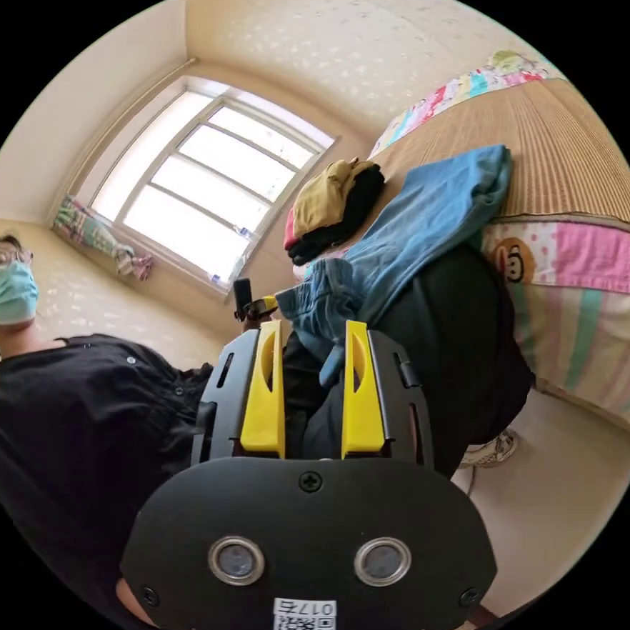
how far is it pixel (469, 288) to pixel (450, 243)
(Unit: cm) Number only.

6.3

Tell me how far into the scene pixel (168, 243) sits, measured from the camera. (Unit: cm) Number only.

153.1

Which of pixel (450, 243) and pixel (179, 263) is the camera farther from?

pixel (179, 263)

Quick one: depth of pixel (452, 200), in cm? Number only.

24.6

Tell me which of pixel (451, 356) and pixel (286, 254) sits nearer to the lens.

pixel (451, 356)

